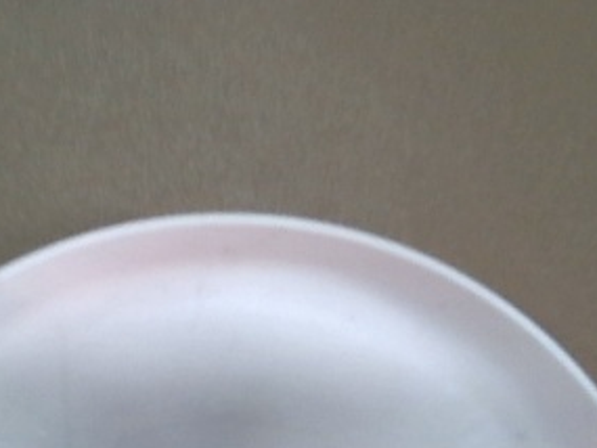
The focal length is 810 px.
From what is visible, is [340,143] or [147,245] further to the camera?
[340,143]

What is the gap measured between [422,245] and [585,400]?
0.046m

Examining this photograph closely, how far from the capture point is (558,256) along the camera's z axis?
0.181m

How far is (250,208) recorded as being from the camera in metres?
0.174

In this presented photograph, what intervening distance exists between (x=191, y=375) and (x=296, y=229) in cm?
3.8

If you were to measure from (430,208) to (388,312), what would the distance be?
0.027 m

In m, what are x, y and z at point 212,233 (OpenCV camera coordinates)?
(-0.017, 0.002, 0.155)

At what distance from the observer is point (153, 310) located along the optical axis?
162 millimetres

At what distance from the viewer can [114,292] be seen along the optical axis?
0.159 metres

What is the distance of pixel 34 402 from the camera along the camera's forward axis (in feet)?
0.521

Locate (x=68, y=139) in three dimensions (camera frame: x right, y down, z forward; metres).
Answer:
(-0.048, -0.018, 0.170)

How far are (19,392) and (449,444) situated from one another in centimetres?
8.9

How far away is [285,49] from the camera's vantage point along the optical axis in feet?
0.580

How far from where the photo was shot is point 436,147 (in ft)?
0.588

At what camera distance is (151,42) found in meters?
0.174

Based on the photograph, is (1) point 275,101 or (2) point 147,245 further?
(1) point 275,101

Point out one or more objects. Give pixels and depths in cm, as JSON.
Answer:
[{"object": "pink plate", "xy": [430, 398], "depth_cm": 16.7}]
